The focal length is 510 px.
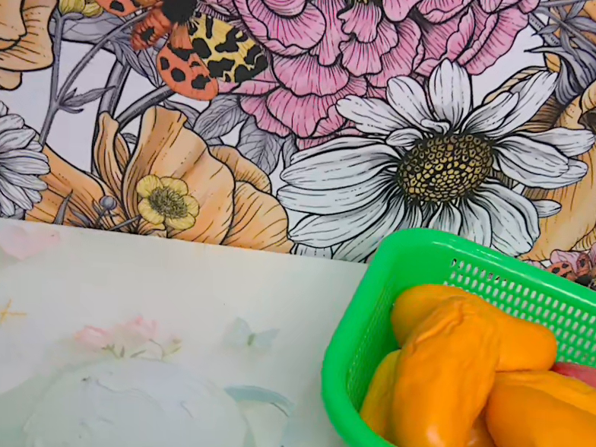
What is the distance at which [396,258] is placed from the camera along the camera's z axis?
0.444 metres

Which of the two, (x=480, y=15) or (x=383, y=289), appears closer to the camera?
(x=383, y=289)

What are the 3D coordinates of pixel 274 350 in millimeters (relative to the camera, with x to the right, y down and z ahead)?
(-18, 106, 454)

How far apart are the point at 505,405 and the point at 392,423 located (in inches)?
3.31

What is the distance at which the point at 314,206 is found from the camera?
1.804ft

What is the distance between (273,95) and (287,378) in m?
0.239

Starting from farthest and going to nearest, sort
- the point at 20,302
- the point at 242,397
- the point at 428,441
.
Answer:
1. the point at 20,302
2. the point at 242,397
3. the point at 428,441

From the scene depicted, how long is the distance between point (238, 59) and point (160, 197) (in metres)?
0.151

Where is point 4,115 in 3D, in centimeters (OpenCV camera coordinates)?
(-24.2, -8.2, 48.6)

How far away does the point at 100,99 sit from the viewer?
1.585 feet

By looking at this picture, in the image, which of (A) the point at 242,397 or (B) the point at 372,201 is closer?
(A) the point at 242,397

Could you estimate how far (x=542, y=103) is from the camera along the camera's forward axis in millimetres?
507

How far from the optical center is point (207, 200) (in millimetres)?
541

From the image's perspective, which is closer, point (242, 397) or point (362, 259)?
point (242, 397)

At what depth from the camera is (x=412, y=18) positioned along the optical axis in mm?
461

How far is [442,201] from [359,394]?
26.0 centimetres

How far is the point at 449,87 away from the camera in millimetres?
493

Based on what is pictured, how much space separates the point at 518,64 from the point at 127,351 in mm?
429

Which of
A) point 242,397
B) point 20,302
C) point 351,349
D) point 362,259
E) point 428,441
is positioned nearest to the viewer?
point 428,441

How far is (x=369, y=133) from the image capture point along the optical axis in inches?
20.18

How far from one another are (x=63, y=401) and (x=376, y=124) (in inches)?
13.59

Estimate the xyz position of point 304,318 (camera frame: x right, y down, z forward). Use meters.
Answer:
(0.009, 0.087, 0.492)

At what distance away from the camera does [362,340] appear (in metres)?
0.371
